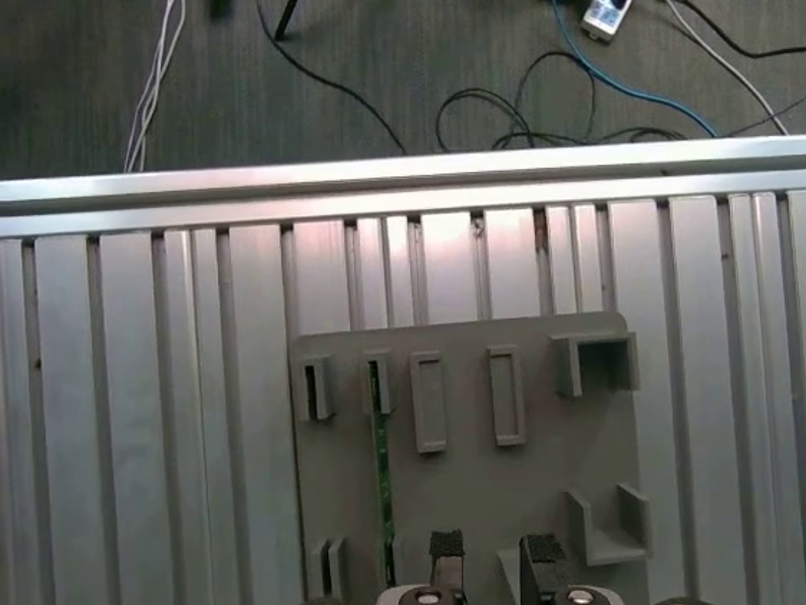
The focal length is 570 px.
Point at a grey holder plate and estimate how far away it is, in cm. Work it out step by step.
Pixel: (473, 403)
Opposite edges: (302, 511), (635, 485)
Apparent size = √((635 - 302)² + (511 - 485)²) = 334 px
Actual size ≈ 20.4 cm
Distance = focal length · actual size / apparent size = 570 · 20.4 / 334 = 34.8 cm
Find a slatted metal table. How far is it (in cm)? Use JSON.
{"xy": [145, 419], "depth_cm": 34.5}
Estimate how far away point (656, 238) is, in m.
0.361
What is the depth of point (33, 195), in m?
0.344
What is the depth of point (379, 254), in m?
0.355
